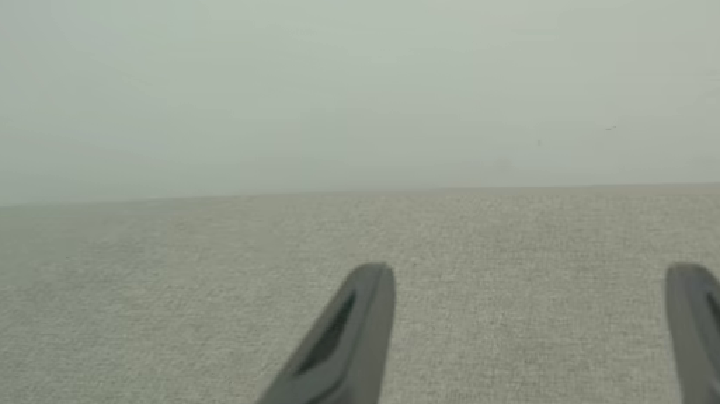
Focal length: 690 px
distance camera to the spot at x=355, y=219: 51 cm
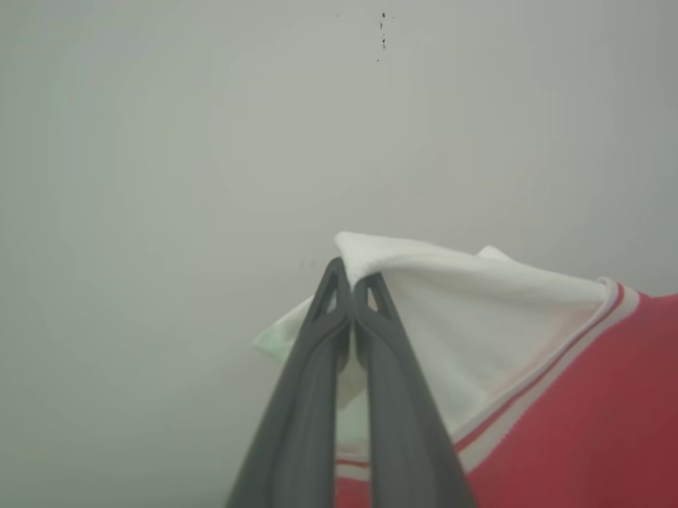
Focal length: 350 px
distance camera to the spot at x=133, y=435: 48 cm
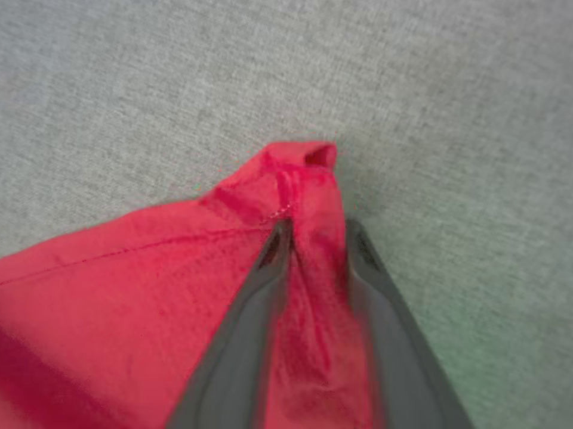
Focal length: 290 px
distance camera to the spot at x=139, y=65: 13 cm
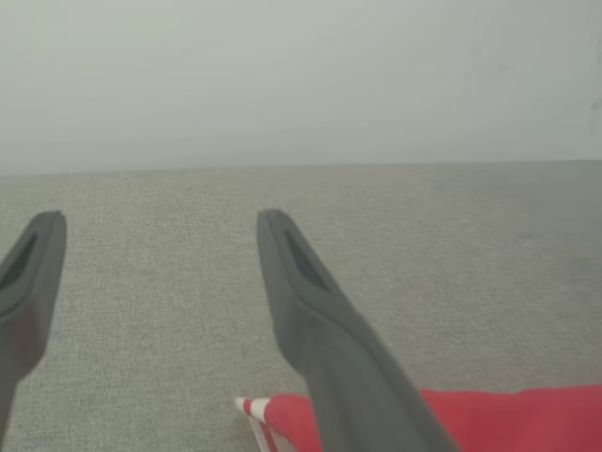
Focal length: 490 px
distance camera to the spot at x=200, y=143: 66 cm
